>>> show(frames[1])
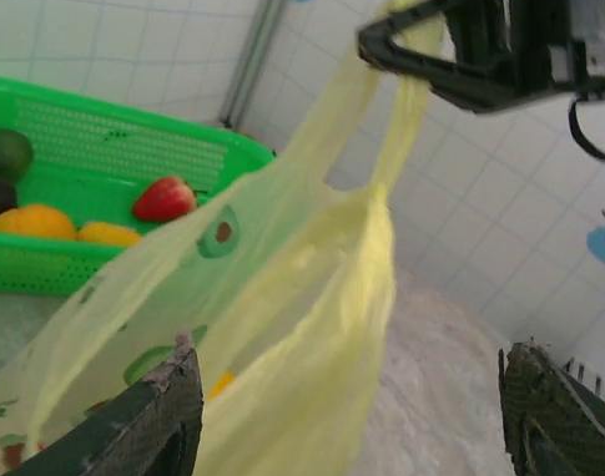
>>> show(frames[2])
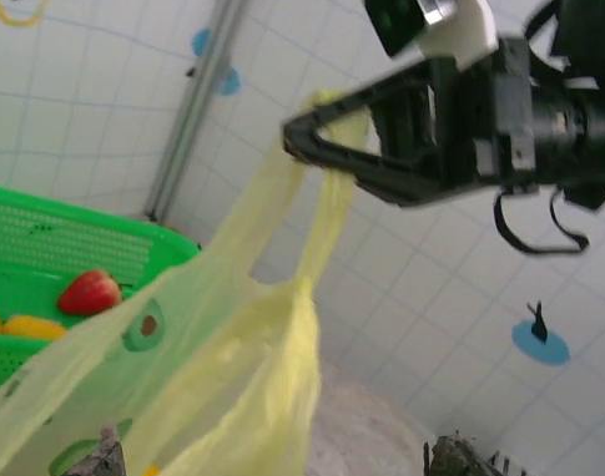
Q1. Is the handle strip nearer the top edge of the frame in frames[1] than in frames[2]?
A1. yes

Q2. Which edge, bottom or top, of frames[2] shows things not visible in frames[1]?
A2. top

